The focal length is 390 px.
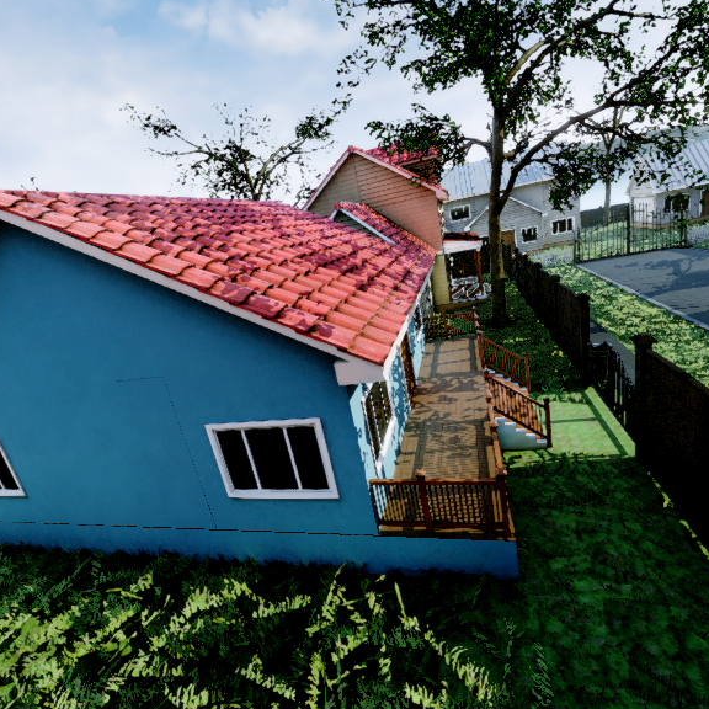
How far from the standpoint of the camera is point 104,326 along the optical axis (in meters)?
6.19

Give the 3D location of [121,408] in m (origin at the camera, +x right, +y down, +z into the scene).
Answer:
(-4.00, 0.91, 6.70)

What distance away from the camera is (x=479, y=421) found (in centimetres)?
890

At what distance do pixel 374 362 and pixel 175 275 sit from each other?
2.91m

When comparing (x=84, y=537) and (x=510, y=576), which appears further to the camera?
(x=84, y=537)

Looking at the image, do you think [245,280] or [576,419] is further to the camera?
[576,419]

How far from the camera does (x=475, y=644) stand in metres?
5.19

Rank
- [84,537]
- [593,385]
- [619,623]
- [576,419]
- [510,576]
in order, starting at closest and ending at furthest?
1. [619,623]
2. [510,576]
3. [84,537]
4. [576,419]
5. [593,385]

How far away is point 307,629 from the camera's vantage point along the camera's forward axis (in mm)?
5650

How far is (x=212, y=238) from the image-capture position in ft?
24.3

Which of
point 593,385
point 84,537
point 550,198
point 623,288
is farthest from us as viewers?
point 623,288

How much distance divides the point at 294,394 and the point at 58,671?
532cm

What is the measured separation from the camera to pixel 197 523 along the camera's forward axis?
284 inches

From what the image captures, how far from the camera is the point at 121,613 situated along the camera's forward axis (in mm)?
6648

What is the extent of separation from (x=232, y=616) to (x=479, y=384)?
25.2ft

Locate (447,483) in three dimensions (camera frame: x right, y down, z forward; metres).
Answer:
(1.33, 1.83, 5.71)

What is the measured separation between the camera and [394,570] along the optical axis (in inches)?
253

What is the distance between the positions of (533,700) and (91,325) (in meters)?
7.78

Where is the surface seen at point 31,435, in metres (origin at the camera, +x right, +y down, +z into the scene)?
(-6.25, 1.55, 7.53)

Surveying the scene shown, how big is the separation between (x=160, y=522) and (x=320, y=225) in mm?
9314

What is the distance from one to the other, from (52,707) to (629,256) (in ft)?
114

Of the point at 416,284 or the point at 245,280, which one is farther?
the point at 416,284

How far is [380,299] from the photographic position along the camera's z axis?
7.13 meters
